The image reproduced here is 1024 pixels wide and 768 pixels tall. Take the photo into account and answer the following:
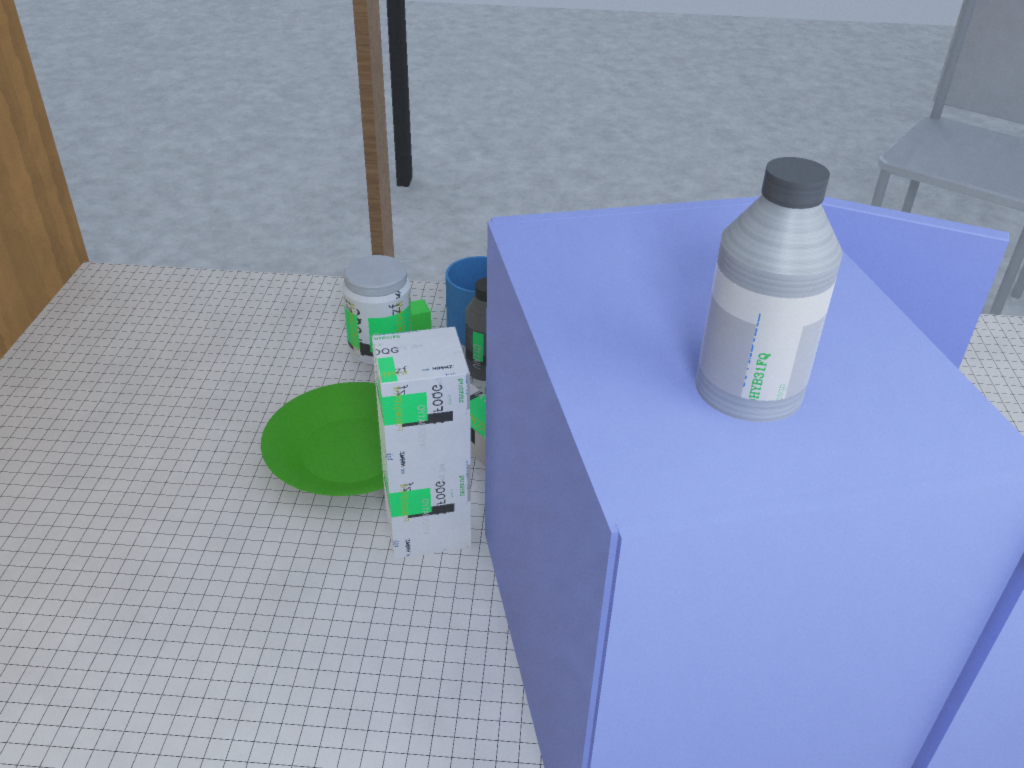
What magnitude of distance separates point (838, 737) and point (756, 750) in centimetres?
5.7

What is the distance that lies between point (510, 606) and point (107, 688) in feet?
1.07

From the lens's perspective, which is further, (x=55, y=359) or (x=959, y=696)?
(x=55, y=359)

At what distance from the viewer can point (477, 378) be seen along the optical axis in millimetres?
1072

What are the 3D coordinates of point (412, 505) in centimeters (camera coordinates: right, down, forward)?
(-8.7, 10.6, 82.1)

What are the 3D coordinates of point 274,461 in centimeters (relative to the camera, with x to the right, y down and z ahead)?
(-23.5, 7.7, 92.8)

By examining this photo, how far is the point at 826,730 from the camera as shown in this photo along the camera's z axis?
23.32 inches

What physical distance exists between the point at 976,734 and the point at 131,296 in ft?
3.40

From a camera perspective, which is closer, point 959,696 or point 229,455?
point 959,696

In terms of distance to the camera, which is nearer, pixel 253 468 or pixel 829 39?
pixel 253 468

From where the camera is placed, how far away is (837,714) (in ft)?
1.91

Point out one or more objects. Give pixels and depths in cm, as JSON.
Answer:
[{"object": "bottle", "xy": [770, 296], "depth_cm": 46.2}, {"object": "box", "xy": [424, 439], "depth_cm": 77.8}]

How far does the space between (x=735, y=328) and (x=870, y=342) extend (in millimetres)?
138

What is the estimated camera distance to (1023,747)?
0.66 m

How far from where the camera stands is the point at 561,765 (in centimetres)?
63.1

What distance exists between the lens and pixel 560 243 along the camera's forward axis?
0.66 meters

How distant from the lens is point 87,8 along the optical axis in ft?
16.03

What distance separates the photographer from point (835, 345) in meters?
0.57
